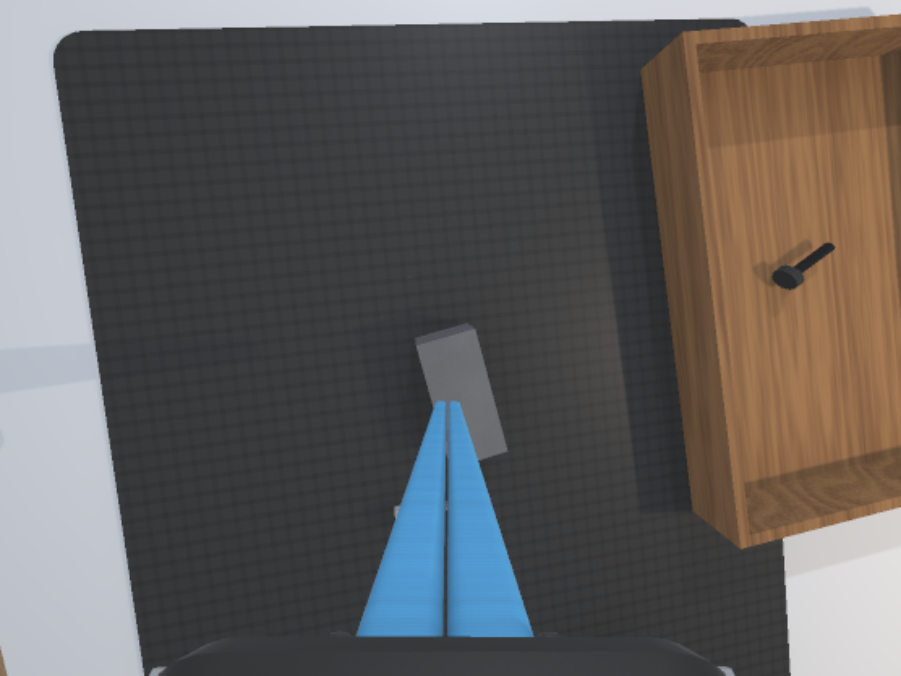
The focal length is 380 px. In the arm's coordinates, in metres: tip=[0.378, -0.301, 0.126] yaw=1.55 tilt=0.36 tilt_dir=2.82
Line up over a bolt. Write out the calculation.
Bolt: at (793, 276)
Where the gripper would land: (438, 381)
Error right in the picture ≈ 0.210 m
Error up in the picture ≈ 0.056 m
Picture right, in the arm's axes = (cos(yaw), sin(yaw)) = (cos(1.55), sin(1.55)) = (0.021, 1.000)
Picture up, in the arm's axes = (-sin(yaw), cos(yaw)) = (-1.000, 0.021)
Move = error right × picture right + error up × picture up = 0.210 × (0.021, 1.000) + 0.056 × (-1.000, 0.021) = (-0.052, 0.211) m
Target = tip + move = (0.378, -0.301) + (-0.052, 0.211) = (0.326, -0.090) m
Distance to move = √((-0.052)² + 0.211²) = 0.217 m
Lined up before the move (within 0.02 m)? 0.217 ≥ 0.02, so no
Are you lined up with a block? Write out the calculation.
Block: at (462, 383)
Where the gripper would land: (438, 381)
Error right in the picture ≈ 0.012 m
Error up in the picture ≈ -0.001 m
Picture right, in the arm's axes = (cos(yaw), sin(yaw)) = (cos(1.55), sin(1.55)) = (0.021, 1.000)
Picture up, in the arm's axes = (-sin(yaw), cos(yaw)) = (-1.000, 0.021)
Move = error right × picture right + error up × picture up = 0.012 × (0.021, 1.000) + (-0.001) × (-1.000, 0.021) = (0.001, 0.012) m
Target = tip + move = (0.378, -0.301) + (0.001, 0.012) = (0.379, -0.289) m
Distance to move = √(0.001² + 0.012²) = 0.012 m
Lined up (within 0.02 m)? 0.012 < 0.02, so yes
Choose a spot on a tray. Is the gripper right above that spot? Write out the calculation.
Tray: at (866, 313)
Where the gripper would land: (438, 381)
Error right in the picture ≈ 0.280 m
Error up in the picture ≈ 0.034 m
Picture right, in the arm's axes = (cos(yaw), sin(yaw)) = (cos(1.55), sin(1.55)) = (0.021, 1.000)
Picture up, in the arm's axes = (-sin(yaw), cos(yaw)) = (-1.000, 0.021)
Move = error right × picture right + error up × picture up = 0.280 × (0.021, 1.000) + 0.034 × (-1.000, 0.021) = (-0.028, 0.281) m
Target = tip + move = (0.378, -0.301) + (-0.028, 0.281) = (0.350, -0.020) m
Distance to move = √((-0.028)² + 0.281²) = 0.282 m
Lined up (within 0.02 m)? 0.282 ≥ 0.02, so no
